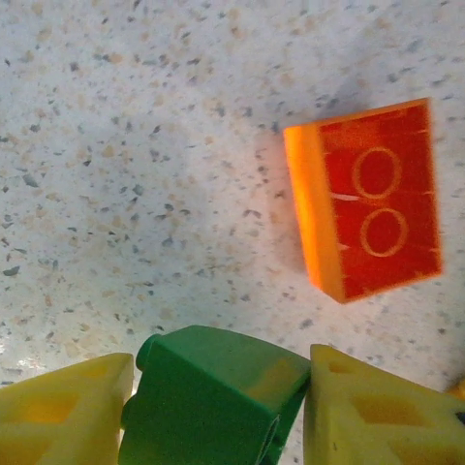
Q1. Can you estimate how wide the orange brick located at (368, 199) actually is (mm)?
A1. 36 millimeters

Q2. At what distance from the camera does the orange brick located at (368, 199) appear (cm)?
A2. 9.7 centimeters

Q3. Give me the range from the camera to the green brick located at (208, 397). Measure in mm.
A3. 72 millimeters

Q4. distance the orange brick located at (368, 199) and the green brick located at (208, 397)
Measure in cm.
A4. 6.3 centimeters

